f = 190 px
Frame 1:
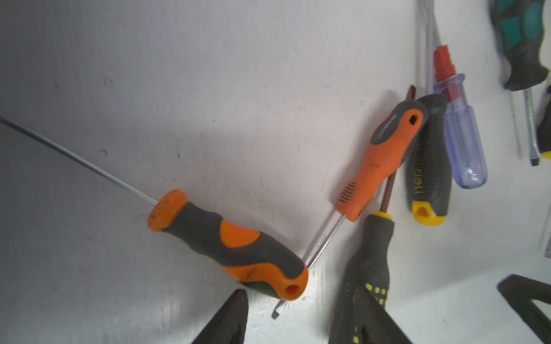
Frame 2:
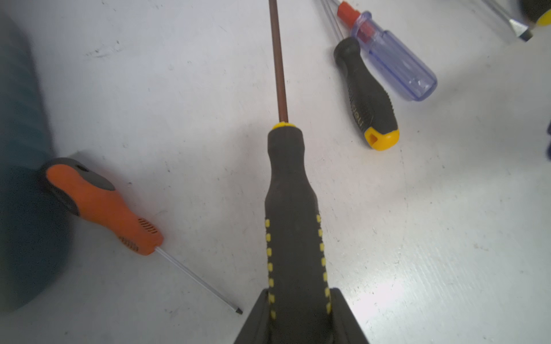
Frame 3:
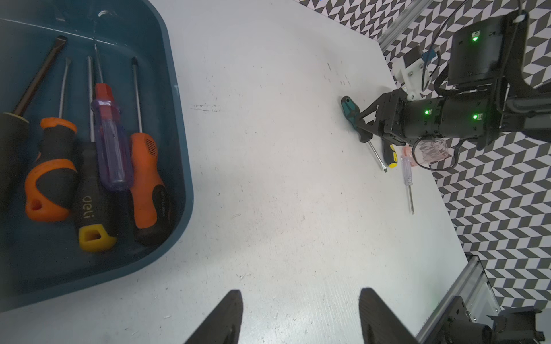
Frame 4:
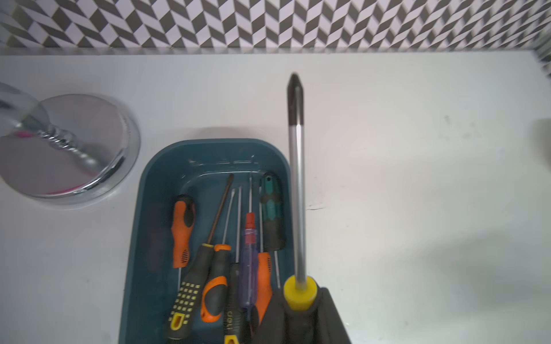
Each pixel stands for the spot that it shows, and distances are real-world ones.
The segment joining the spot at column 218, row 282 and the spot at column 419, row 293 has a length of 27.6 centimeters.
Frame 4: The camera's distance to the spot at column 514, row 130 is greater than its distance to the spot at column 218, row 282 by 16.9 centimeters.
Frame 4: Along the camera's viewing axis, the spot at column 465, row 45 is 45.3 centimeters out.
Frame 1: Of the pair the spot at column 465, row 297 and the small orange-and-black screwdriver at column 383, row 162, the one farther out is the spot at column 465, row 297.
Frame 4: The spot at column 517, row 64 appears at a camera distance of 47.0 centimeters.
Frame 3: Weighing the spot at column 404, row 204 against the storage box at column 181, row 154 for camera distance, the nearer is the storage box at column 181, row 154.
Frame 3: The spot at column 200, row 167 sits 23.5 centimeters from the camera.
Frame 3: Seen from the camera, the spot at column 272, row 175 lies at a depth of 28.7 centimeters.
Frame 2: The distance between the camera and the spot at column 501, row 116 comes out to 16.7 centimeters.
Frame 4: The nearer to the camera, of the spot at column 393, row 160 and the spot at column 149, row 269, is the spot at column 149, row 269.
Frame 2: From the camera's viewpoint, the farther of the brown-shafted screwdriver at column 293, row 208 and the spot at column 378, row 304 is the spot at column 378, row 304.
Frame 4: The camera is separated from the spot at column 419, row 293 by 27.6 centimeters.
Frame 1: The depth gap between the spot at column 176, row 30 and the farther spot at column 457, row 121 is 5.2 centimeters.
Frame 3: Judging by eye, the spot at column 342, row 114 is 43.4 centimeters from the camera.
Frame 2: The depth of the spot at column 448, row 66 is 17.3 centimeters.
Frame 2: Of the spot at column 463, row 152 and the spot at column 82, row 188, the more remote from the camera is the spot at column 463, row 152.
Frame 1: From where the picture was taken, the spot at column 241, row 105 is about 10.9 centimeters away.
